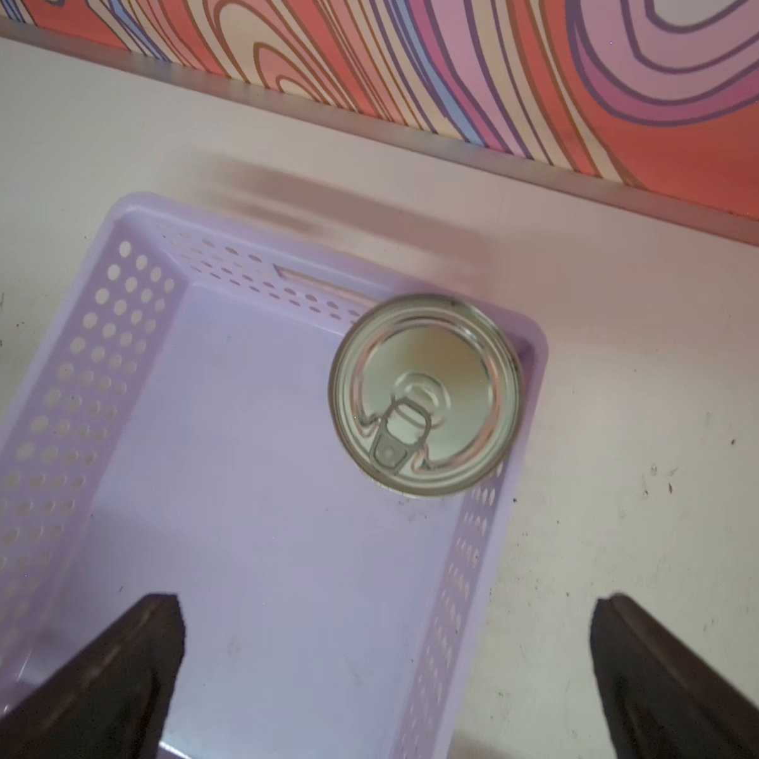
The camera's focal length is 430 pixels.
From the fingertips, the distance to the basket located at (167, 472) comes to 24.8 centimeters.
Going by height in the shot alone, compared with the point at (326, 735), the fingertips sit higher.
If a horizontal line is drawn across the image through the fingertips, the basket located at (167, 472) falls above it.
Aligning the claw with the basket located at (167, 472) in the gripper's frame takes 15.7 centimeters left and 9.4 centimeters down.
